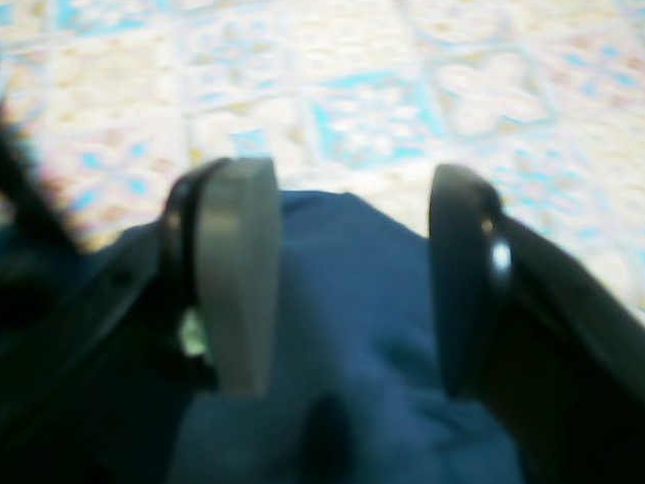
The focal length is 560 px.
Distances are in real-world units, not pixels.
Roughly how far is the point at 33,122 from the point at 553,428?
0.401 metres

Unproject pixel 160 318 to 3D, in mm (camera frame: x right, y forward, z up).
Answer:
(-25, 88, -12)

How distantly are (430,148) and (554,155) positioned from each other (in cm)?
8.5

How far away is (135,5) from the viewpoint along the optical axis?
17.32 inches

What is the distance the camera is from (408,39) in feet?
1.388

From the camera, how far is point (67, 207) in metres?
0.354

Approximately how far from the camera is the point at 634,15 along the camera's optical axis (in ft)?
1.429

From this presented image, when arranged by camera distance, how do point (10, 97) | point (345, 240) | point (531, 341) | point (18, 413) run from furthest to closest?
point (10, 97), point (345, 240), point (531, 341), point (18, 413)

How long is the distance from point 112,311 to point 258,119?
0.324 meters

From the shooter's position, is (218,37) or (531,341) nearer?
(531,341)

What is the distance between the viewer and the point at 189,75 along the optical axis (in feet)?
1.332

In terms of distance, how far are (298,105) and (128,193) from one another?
0.425 ft

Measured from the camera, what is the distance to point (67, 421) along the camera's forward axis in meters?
0.065

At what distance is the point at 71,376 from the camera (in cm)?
6.6

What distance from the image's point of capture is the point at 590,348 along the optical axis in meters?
0.066

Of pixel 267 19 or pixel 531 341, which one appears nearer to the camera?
pixel 531 341

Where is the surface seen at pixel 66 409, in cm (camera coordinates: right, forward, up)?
(-2.9, 6.4, -1.9)

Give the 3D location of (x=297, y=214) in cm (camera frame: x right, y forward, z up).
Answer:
(-1.5, 33.5, 1.7)

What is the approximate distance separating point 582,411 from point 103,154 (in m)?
0.363

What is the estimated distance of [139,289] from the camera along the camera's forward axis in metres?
0.082

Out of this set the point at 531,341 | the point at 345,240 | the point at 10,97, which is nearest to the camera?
the point at 531,341

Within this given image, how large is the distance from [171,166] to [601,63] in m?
0.326
